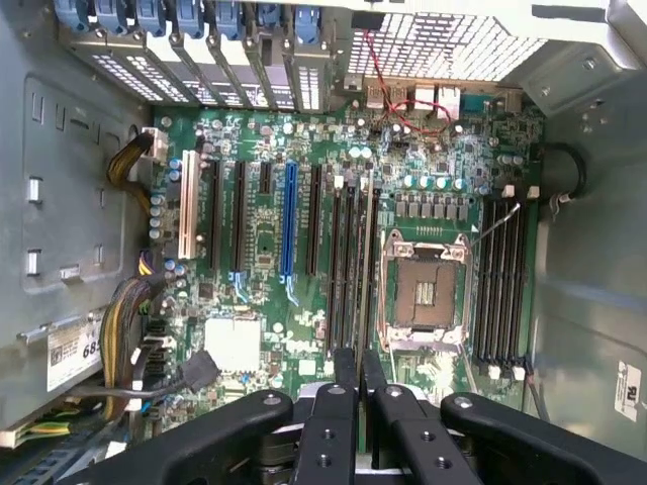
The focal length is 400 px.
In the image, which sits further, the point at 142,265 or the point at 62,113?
the point at 142,265

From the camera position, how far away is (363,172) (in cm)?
32.5

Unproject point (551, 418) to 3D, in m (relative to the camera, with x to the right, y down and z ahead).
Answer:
(0.179, 0.135, 0.308)

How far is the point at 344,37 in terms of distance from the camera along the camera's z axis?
23.2 centimetres

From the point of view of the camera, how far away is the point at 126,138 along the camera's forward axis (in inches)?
11.57

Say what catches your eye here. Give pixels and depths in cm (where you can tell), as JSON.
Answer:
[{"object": "CPU socket", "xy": [425, 293], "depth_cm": 33.0}, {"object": "bright blue socket", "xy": [289, 222], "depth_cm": 32.0}, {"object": "ram", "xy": [361, 323]}]

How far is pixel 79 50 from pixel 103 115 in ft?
0.159

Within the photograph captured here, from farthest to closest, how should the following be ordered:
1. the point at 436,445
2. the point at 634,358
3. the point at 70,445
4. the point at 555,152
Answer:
the point at 555,152
the point at 70,445
the point at 634,358
the point at 436,445

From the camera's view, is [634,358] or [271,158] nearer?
[634,358]

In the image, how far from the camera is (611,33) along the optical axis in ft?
0.639

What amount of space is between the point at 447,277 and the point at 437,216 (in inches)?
2.02

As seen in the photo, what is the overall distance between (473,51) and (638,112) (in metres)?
0.102

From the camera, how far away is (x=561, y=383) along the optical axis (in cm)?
29.6

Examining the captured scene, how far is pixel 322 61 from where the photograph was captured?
0.225 m

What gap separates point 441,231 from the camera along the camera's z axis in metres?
0.329

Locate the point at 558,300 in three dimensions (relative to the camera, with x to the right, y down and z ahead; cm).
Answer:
(18.2, 4.1, 30.4)

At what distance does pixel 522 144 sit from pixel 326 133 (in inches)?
6.40

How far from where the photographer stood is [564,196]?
299 millimetres
